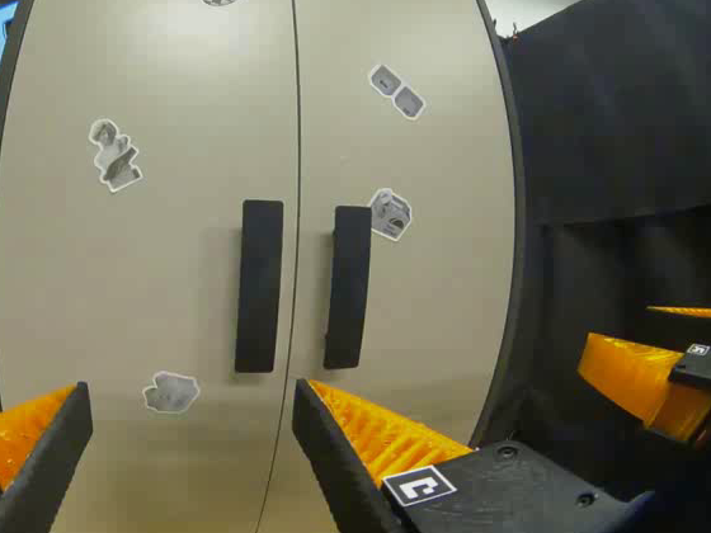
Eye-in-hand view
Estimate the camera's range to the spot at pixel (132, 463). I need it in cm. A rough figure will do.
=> Approximately 27 cm.
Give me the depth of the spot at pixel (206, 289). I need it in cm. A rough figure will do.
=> It's 28 cm away.
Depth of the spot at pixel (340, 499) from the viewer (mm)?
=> Roughly 98 mm.
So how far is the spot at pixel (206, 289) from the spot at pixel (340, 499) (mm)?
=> Around 214 mm.
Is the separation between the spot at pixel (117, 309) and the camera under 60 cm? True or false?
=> True
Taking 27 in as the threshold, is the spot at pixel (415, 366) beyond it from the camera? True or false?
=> False
